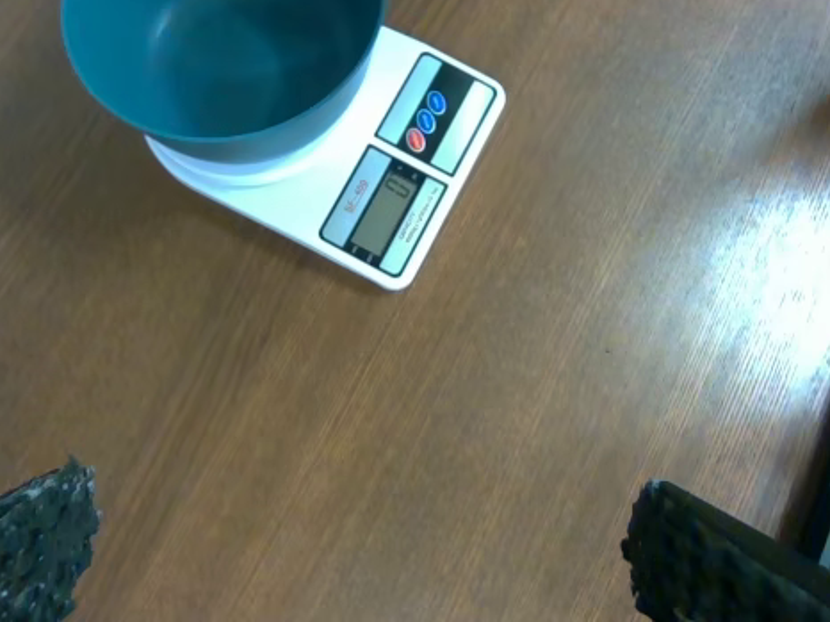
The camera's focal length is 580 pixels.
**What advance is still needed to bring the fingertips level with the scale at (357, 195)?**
About 274 mm.

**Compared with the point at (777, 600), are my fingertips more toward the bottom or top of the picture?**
Top.

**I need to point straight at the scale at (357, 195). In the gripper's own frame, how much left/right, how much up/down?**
Left: 9 mm and down: 25 mm.

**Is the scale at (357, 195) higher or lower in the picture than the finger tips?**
Higher.

